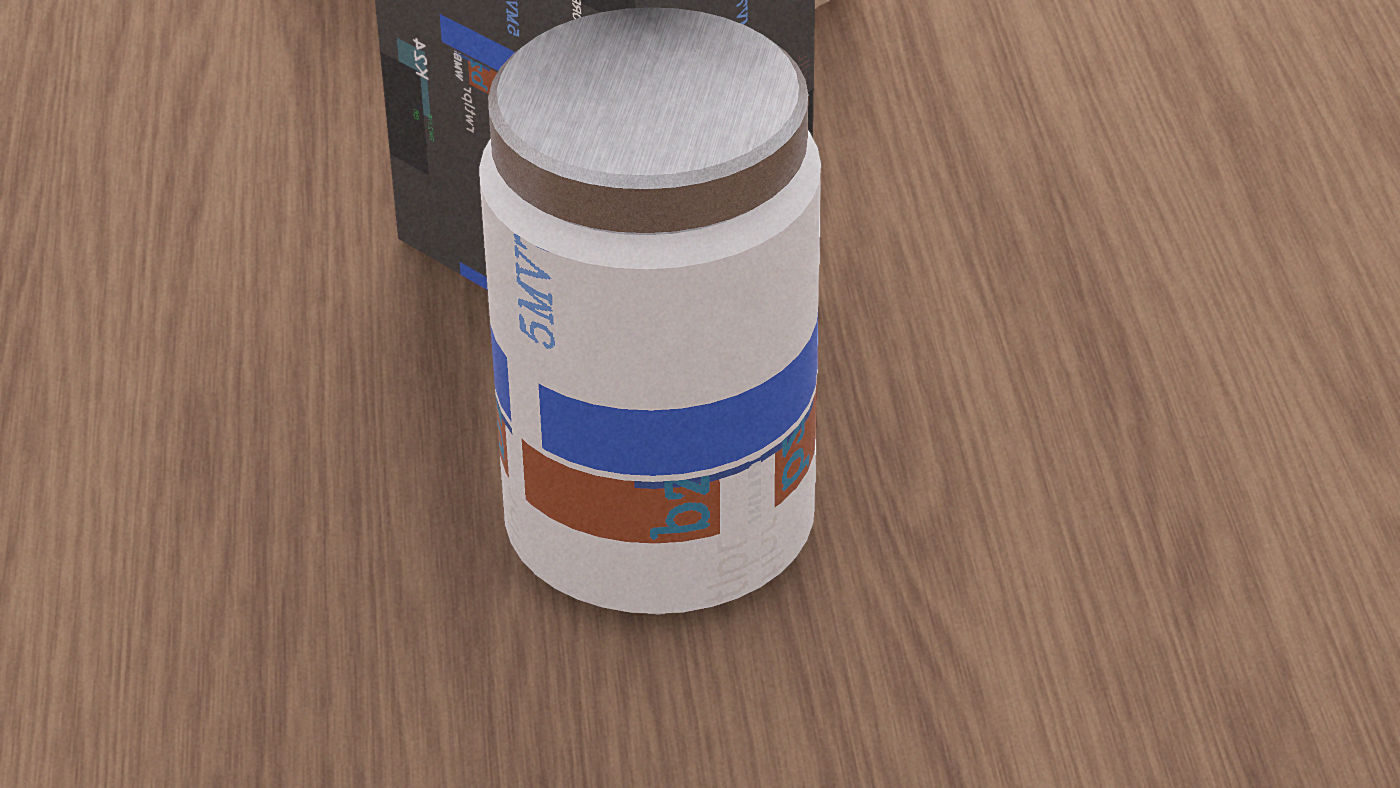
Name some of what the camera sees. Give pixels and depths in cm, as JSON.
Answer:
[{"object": "jar", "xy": [653, 307], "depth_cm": 59.9}]

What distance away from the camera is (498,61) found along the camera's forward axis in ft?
2.310

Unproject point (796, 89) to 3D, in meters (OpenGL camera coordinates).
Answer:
(0.020, 0.064, -0.607)

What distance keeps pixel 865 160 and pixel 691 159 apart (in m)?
0.220

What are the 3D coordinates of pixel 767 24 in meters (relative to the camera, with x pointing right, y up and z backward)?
(0.016, 0.089, -0.694)

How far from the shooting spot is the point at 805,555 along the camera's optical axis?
0.678 m

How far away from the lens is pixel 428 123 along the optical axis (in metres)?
0.738

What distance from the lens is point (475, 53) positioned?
0.709 m

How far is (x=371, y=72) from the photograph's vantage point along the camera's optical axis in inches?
33.03

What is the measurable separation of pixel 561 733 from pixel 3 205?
256mm

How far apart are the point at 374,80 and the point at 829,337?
0.576ft

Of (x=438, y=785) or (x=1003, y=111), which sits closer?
(x=438, y=785)

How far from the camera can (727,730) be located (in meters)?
0.635

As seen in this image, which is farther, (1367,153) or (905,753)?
(1367,153)

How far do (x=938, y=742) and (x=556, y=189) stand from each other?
0.488 feet

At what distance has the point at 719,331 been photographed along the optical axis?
1.992 feet

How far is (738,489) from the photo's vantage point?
2.092 feet

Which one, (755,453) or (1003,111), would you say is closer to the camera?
(755,453)
